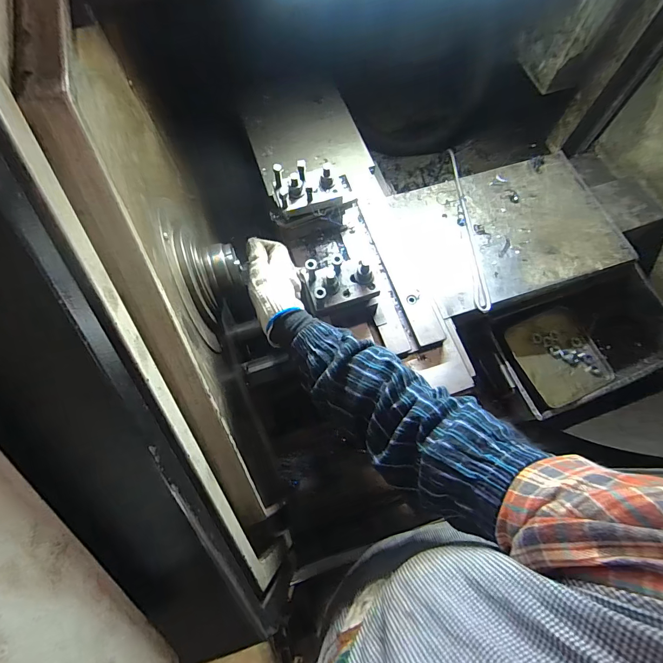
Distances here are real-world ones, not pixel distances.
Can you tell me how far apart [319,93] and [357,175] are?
23.3cm

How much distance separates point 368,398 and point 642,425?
1.925ft

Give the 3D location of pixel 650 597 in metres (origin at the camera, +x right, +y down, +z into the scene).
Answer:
(0.148, 0.123, 0.171)

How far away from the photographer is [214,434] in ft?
1.109

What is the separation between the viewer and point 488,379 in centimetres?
83.5

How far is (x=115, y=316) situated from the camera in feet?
0.730

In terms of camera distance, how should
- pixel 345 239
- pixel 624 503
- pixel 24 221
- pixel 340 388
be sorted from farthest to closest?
pixel 345 239
pixel 340 388
pixel 624 503
pixel 24 221

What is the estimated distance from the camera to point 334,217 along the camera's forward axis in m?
0.575

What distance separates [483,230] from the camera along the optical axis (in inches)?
29.11

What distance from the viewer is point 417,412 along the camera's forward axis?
35.0 centimetres

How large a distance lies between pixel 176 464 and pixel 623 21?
1079 millimetres

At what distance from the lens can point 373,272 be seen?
621 mm

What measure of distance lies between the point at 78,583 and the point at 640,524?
30.0 centimetres

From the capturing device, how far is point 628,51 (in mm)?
748

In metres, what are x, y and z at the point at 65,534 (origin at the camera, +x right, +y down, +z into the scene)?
(-0.148, 0.113, 0.205)

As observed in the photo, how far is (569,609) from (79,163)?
1.238 ft

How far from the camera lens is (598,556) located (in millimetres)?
192

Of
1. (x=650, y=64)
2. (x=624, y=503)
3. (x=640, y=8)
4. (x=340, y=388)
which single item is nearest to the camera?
(x=624, y=503)

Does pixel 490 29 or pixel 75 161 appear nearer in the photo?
pixel 75 161

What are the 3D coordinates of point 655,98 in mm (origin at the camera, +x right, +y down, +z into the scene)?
(705, -507, 800)

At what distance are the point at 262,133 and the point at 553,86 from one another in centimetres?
69.0

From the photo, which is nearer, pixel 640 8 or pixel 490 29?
pixel 640 8

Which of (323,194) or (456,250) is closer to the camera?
(323,194)
